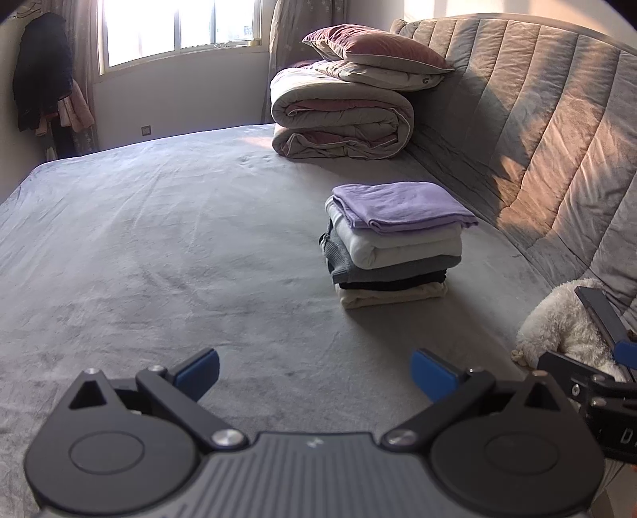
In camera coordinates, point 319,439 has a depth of six centimetres.
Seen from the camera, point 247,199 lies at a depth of seventy-four centimetres.
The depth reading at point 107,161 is one hundred six centimetres.
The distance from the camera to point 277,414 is thirty-five centimetres.
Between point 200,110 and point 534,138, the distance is two hundred thirty-seven centimetres.
